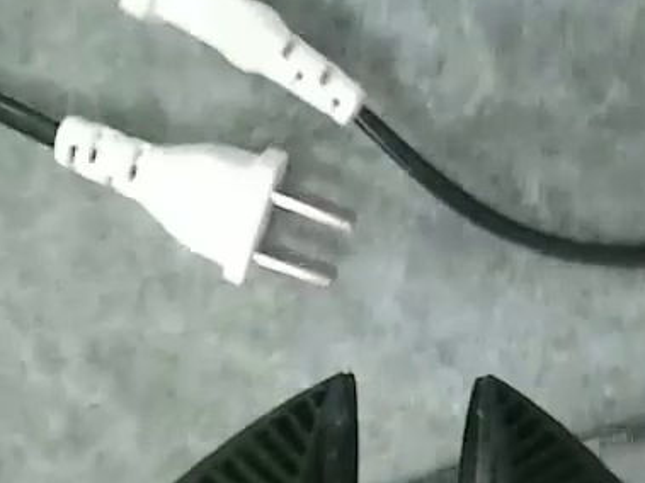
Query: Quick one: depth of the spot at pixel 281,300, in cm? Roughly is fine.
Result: 16
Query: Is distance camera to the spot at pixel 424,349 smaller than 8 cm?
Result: No
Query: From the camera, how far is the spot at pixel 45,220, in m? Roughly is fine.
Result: 0.16
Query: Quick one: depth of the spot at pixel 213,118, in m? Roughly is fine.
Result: 0.15
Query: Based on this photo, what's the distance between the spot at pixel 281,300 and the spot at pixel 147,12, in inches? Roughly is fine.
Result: 2
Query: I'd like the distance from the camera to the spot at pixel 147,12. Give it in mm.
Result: 124
